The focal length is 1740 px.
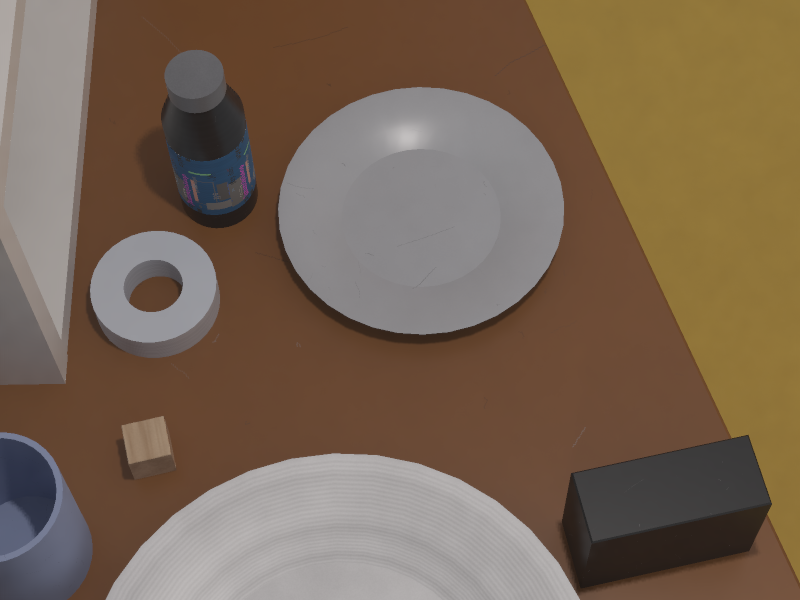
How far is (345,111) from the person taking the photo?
3.258 ft

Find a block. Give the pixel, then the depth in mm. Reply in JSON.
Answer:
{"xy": [148, 447], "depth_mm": 893}

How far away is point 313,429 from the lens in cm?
92.0

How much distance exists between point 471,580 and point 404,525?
4.4 cm

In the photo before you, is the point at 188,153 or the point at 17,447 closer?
the point at 17,447

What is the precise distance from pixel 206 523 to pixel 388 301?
0.515 feet

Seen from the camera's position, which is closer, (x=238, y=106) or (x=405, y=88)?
(x=238, y=106)

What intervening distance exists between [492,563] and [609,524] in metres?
0.078

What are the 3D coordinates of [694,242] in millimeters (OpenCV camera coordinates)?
(304, -59, 1799)

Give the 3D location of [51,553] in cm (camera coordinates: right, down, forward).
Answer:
(-16.5, 12.0, 82.8)

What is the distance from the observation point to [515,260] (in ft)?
3.122

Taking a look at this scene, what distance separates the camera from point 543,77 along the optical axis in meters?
1.020

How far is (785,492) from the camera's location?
1672 millimetres

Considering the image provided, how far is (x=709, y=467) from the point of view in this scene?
0.833m

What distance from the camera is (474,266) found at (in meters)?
0.959

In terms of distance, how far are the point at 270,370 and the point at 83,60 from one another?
0.223 m

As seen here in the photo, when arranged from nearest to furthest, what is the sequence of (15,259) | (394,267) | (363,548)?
(15,259)
(363,548)
(394,267)

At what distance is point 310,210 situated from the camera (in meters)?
0.968
